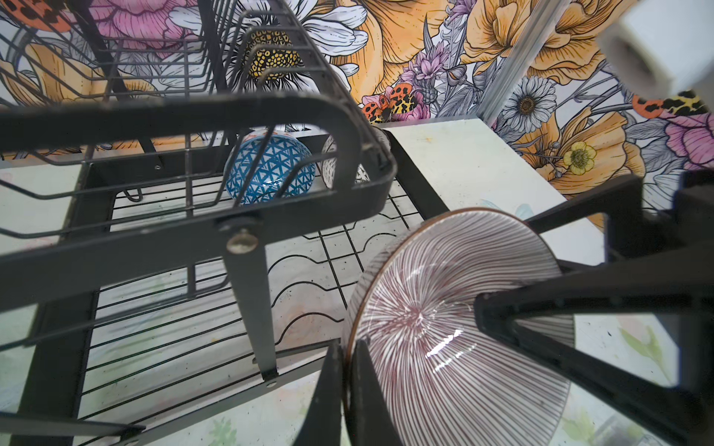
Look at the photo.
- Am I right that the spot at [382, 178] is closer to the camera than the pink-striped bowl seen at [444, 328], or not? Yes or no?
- Yes
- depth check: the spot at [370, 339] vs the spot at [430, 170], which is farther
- The spot at [430, 170]
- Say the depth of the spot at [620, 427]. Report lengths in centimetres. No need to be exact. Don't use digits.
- Twenty-eight centimetres
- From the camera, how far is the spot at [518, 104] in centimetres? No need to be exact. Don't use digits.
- Sixty-three centimetres
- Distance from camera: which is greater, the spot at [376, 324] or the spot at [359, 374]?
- The spot at [376, 324]
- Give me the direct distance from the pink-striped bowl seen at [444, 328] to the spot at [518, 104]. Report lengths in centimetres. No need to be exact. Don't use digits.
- Sixty-nine centimetres
